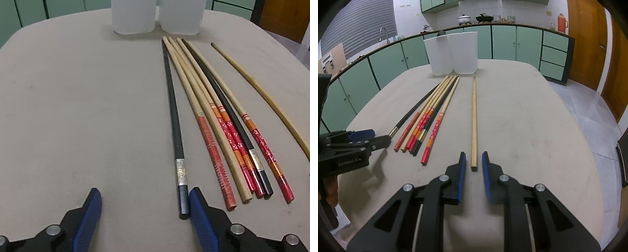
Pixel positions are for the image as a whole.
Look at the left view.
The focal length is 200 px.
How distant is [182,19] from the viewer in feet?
0.875

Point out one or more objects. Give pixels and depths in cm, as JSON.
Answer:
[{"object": "beige table", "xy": [48, 121], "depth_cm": 15.7}, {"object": "black chopstick", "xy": [175, 127], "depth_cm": 15.6}]

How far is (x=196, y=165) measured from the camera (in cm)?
13.9

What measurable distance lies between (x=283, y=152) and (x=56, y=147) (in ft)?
0.644

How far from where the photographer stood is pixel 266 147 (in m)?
0.148

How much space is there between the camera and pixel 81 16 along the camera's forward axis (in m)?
0.348

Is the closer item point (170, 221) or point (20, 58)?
point (170, 221)

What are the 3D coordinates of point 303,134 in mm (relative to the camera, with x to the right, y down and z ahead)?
(161, 5, 168)

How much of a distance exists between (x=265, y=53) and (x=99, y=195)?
328mm

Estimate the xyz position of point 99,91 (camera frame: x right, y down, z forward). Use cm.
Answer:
(-5.4, -3.4, 18.5)

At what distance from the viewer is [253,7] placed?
4.460ft

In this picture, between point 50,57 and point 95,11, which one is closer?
point 50,57

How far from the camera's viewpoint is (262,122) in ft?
0.566

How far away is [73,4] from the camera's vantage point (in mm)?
1551

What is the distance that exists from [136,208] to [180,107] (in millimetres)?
99

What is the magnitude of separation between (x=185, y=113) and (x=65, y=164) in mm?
108

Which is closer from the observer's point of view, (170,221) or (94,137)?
(170,221)

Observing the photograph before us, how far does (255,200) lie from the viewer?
4.79 inches
